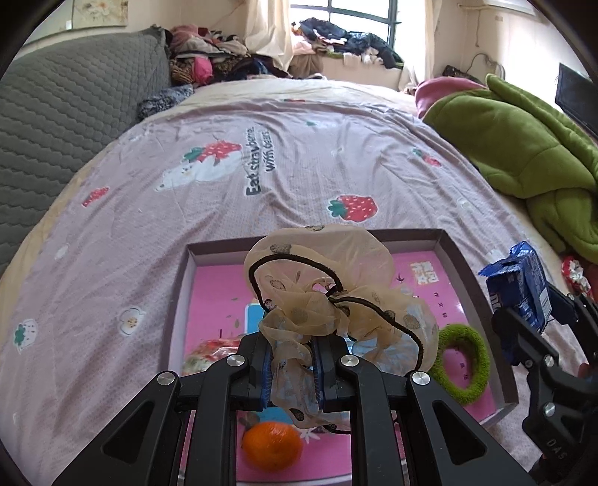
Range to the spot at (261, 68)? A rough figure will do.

About 131 cm.

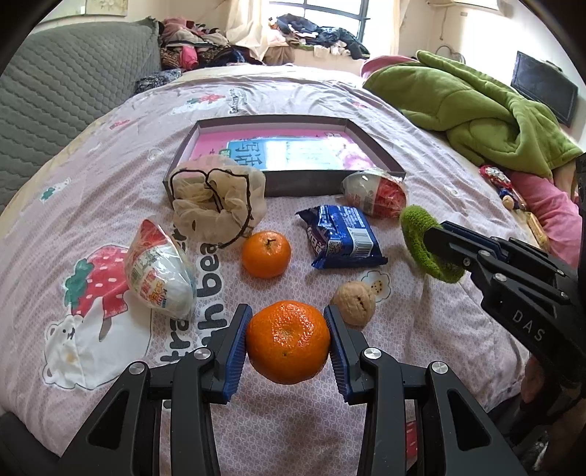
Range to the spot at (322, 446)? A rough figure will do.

About 10 cm.

